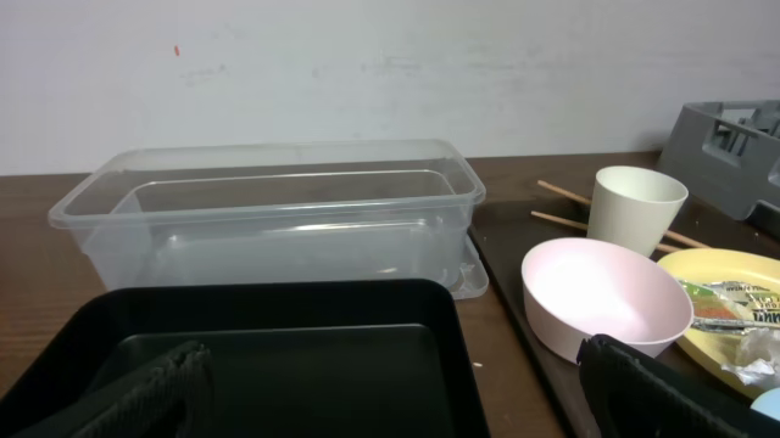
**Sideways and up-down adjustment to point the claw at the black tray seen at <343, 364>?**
Left: 3.6 centimetres and down: 15.1 centimetres

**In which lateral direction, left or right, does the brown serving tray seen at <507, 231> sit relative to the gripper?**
Right

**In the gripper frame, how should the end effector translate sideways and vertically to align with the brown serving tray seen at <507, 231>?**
Right: 12.8 centimetres and down: 13.5 centimetres

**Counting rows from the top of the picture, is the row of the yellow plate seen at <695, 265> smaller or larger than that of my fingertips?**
Smaller

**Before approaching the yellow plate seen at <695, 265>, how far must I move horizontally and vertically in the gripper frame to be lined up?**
Right: 29.0 centimetres and down: 13.3 centimetres

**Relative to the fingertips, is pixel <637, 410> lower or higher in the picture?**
Lower

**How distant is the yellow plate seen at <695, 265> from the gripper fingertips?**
40.5 centimetres

